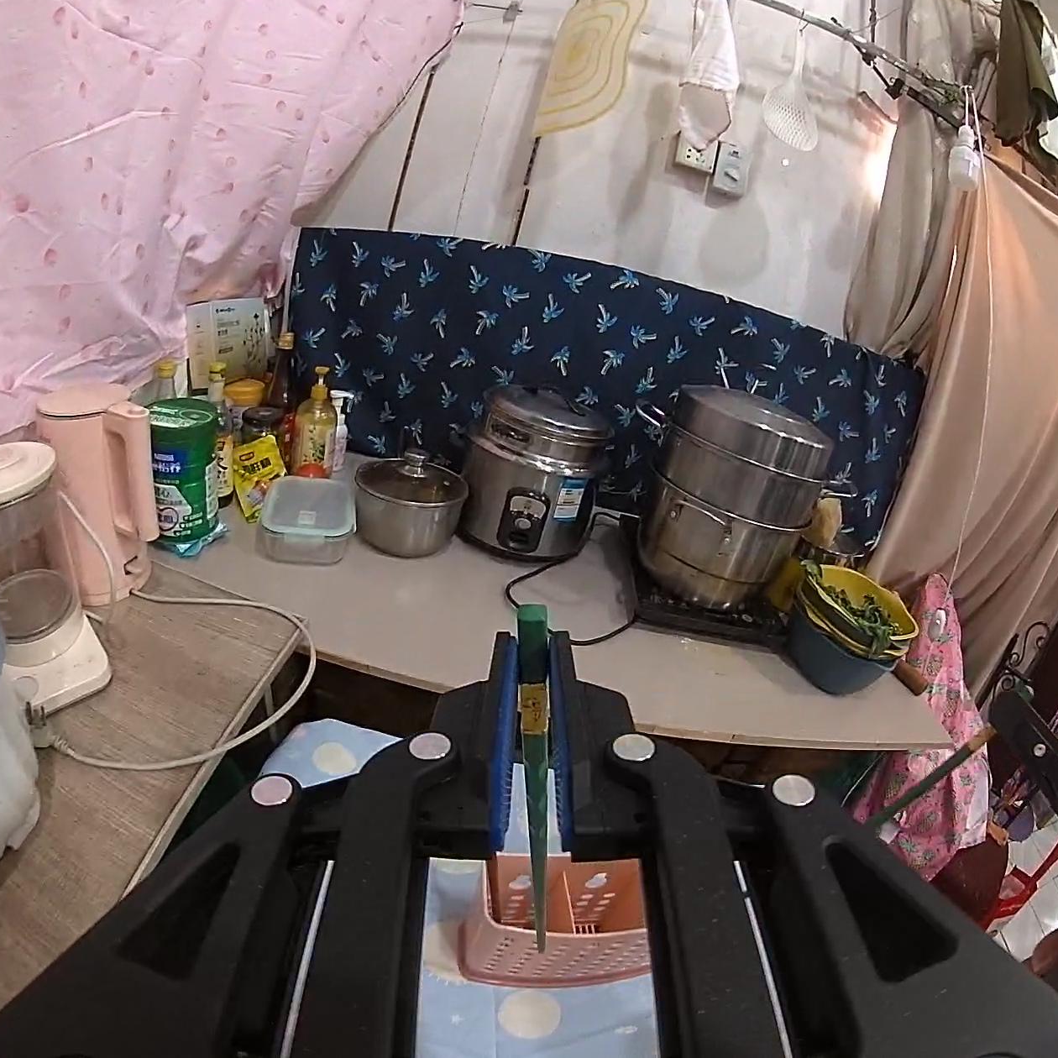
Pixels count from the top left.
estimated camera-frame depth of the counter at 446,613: 708 mm
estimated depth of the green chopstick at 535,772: 114 mm
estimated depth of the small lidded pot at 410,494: 781 mm
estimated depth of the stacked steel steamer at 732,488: 705 mm
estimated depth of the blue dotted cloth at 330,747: 489 mm
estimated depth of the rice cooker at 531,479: 806 mm
